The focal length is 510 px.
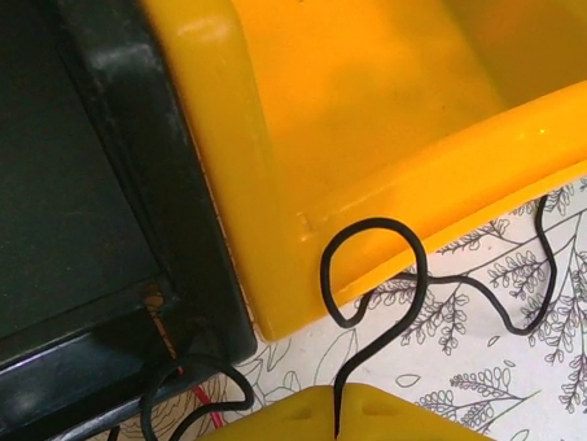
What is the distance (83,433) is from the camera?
3.54 inches

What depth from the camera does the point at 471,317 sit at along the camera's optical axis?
0.475ft

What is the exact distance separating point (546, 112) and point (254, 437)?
0.094 meters

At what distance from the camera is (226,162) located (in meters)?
0.075

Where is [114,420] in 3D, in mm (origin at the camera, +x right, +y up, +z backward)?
(-32, -36, -93)

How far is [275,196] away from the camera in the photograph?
0.082m

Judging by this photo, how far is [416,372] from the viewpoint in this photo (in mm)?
137

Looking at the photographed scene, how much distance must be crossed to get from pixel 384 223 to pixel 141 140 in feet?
0.152

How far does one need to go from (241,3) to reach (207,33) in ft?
0.332

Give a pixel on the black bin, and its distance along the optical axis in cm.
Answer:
(115, 96), 6.4 cm

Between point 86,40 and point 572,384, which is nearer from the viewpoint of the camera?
point 86,40

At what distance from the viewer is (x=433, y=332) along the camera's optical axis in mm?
141

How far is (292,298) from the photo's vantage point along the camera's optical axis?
3.86 inches

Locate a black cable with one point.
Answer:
[375, 223]

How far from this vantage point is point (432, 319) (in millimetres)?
142

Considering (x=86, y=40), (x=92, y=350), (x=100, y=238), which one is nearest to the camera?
(x=86, y=40)

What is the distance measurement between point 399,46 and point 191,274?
11.3cm

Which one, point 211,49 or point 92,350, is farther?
point 92,350

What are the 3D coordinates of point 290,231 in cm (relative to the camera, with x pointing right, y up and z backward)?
(0.0, -0.2, -8.9)

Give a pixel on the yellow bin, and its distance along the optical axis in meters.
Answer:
(205, 110), 0.069 meters
